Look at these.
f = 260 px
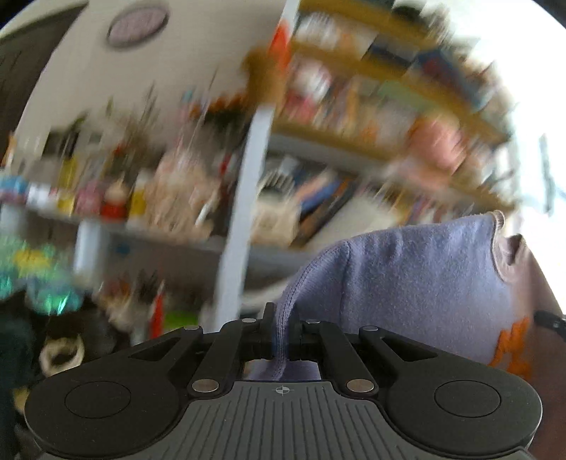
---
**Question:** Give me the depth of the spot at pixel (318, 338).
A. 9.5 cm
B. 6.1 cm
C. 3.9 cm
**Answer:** A

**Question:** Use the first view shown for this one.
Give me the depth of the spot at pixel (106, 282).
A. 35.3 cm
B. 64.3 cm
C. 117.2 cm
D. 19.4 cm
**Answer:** B

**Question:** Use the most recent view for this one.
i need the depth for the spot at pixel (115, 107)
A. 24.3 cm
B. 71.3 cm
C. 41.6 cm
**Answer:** B

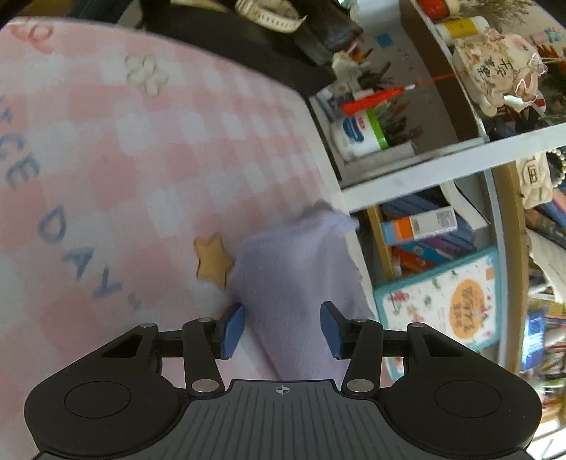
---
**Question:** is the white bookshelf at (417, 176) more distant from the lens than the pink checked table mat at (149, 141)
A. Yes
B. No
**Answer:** A

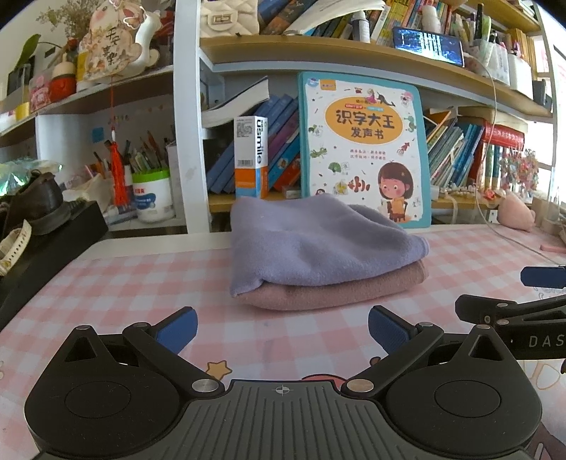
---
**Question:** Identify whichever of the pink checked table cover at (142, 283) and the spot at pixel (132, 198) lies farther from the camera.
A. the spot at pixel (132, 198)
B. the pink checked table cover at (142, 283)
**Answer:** A

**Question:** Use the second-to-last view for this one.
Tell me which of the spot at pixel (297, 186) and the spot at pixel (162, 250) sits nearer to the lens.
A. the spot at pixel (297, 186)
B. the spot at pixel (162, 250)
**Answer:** B

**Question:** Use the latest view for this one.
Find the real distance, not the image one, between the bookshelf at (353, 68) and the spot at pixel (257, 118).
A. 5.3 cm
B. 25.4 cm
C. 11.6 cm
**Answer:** B

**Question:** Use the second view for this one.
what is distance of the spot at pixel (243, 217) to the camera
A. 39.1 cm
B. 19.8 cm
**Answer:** B

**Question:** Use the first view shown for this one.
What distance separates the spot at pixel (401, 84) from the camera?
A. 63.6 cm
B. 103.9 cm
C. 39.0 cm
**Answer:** A

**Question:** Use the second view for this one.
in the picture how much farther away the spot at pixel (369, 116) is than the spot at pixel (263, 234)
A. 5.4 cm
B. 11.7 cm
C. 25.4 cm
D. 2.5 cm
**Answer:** C

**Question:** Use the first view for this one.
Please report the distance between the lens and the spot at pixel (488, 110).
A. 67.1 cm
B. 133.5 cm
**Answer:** A

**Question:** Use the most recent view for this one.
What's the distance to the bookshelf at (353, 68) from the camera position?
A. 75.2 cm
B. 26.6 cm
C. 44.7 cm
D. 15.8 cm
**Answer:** C

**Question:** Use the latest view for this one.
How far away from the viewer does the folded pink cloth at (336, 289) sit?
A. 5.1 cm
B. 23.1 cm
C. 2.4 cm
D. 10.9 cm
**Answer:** B

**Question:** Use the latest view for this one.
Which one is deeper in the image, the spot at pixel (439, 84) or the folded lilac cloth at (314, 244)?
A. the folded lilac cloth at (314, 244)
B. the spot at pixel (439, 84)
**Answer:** B

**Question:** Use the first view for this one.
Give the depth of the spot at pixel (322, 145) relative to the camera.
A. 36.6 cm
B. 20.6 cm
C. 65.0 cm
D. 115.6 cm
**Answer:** C

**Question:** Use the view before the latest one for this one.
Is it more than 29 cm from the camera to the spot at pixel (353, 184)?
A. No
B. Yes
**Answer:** B

